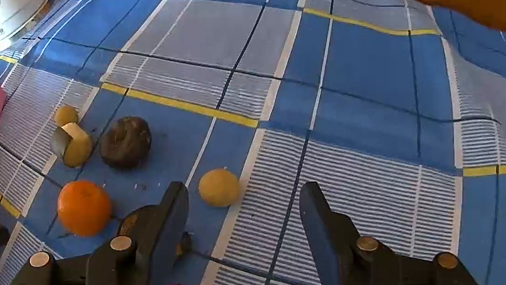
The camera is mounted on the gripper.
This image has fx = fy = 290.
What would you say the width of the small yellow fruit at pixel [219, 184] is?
approximately 3 cm
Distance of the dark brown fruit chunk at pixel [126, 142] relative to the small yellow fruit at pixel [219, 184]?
approximately 8 cm
